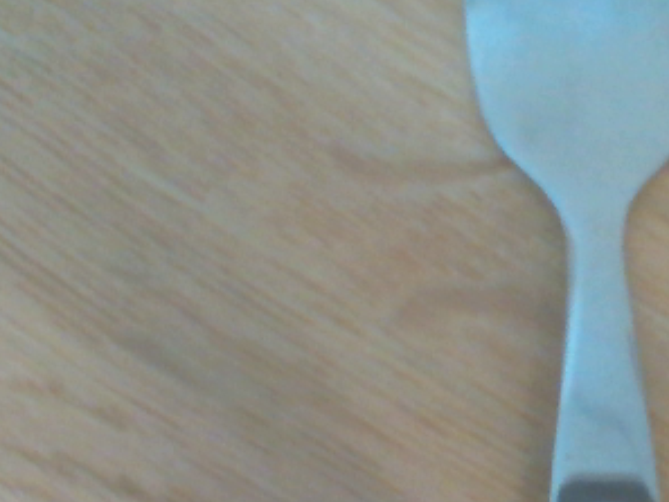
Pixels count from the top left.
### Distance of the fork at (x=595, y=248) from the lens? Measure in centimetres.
About 15.4 centimetres

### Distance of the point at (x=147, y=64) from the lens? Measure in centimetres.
About 16.1 centimetres

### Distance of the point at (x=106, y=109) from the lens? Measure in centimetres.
About 16.0 centimetres

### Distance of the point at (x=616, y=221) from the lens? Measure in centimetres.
About 15.4 centimetres

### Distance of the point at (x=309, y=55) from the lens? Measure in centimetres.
About 16.0 centimetres

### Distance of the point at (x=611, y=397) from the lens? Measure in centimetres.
About 14.8 centimetres

